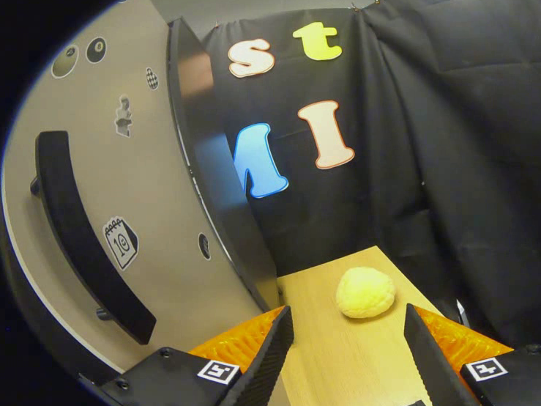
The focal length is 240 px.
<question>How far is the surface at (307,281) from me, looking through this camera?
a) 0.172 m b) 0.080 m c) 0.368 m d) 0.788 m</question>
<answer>d</answer>
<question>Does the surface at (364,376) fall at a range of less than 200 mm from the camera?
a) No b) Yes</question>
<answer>a</answer>
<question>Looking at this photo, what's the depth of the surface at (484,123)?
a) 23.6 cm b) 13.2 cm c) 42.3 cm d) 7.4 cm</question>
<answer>c</answer>
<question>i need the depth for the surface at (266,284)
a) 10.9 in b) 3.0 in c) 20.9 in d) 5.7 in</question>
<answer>c</answer>
